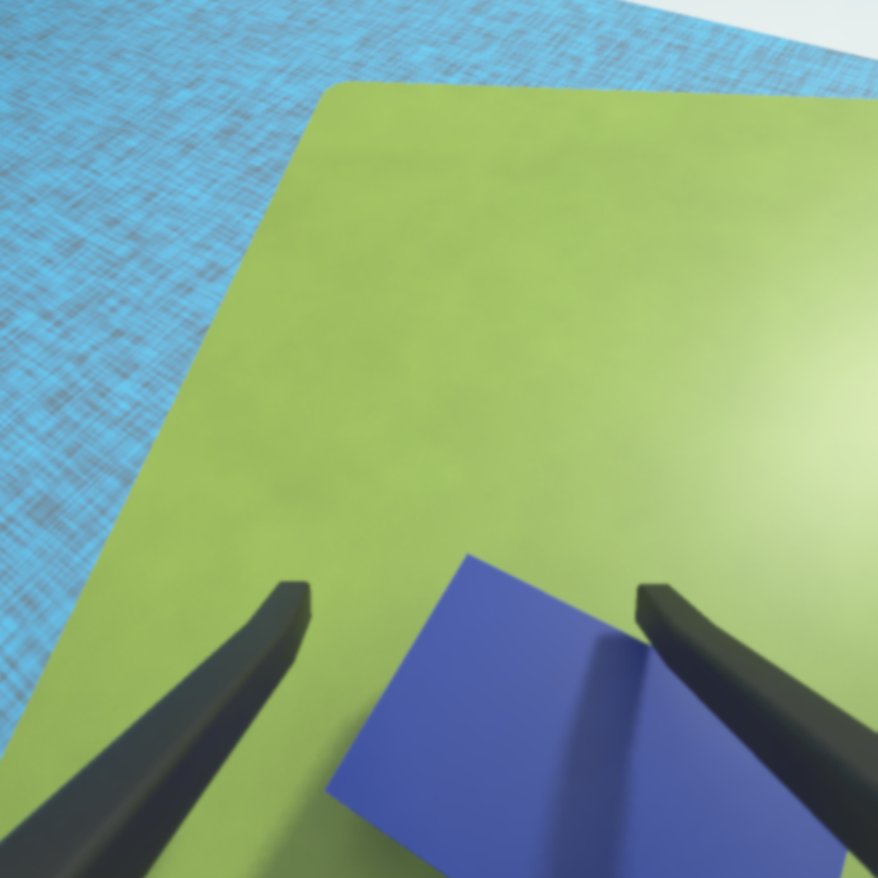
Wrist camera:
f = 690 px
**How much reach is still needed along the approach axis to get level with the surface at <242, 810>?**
16 mm

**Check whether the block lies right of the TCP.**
yes

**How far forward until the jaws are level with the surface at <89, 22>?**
321 mm

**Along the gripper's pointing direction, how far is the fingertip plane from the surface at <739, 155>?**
186 mm

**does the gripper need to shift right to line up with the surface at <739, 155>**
yes

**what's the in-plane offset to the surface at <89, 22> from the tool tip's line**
213 mm to the left, 231 mm up

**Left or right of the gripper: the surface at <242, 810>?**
left

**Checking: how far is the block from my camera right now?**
134 mm

